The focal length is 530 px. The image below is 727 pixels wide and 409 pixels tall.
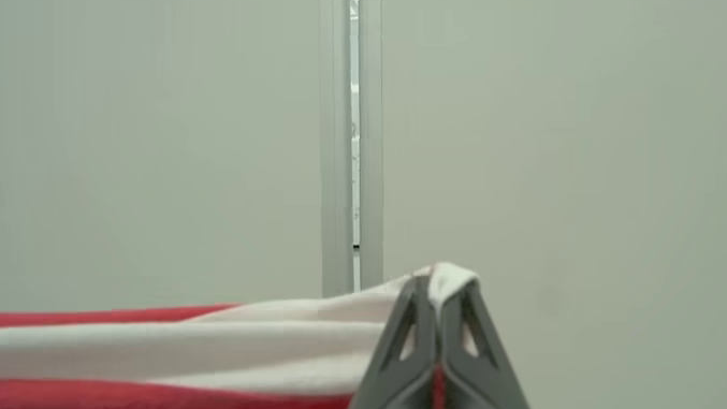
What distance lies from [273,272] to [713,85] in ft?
1.87

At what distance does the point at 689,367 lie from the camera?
530mm

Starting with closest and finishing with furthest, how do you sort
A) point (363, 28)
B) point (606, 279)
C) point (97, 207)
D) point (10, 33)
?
point (606, 279), point (363, 28), point (97, 207), point (10, 33)

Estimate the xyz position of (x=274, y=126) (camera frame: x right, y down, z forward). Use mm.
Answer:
(-115, -102, 729)

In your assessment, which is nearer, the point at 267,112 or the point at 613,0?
the point at 613,0

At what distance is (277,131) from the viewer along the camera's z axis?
2.382 feet

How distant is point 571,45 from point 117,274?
2.222 ft

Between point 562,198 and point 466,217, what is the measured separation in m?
0.11

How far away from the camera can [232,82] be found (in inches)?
29.75

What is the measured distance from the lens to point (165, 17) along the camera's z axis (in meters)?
0.80

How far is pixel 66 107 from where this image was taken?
0.84 metres

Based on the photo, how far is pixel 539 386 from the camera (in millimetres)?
577

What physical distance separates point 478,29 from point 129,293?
0.59 m

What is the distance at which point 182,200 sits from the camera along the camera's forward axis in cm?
76.2

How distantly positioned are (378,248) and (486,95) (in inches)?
9.01

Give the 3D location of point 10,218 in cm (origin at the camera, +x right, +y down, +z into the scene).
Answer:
(-53.2, 2.3, 85.2)

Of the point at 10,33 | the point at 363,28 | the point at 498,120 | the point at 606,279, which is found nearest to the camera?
the point at 606,279

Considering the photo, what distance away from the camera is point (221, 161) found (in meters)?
0.75

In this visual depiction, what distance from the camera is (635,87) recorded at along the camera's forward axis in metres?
0.58

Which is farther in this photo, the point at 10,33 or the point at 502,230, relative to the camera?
the point at 10,33

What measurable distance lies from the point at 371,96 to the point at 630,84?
1.016 feet

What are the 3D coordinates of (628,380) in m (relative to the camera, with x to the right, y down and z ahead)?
(0.296, 0.196, 0.548)

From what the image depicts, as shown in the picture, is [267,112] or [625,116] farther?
[267,112]
